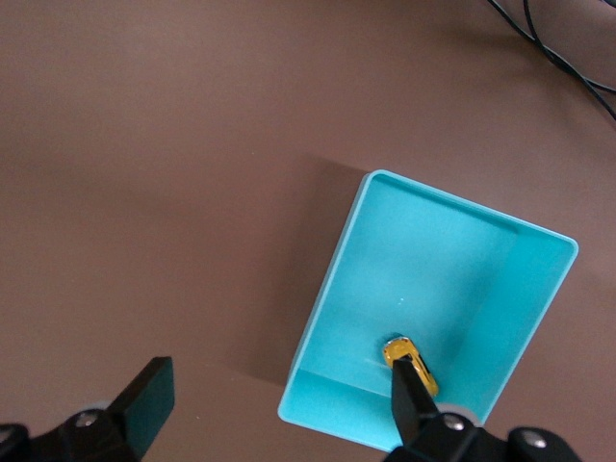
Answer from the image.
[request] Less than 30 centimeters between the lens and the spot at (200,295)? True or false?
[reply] false
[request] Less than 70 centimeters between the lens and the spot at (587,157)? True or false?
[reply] true
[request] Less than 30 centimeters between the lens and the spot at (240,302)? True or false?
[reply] false
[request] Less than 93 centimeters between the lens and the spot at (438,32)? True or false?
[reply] true
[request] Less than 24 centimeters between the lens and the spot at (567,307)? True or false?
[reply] false
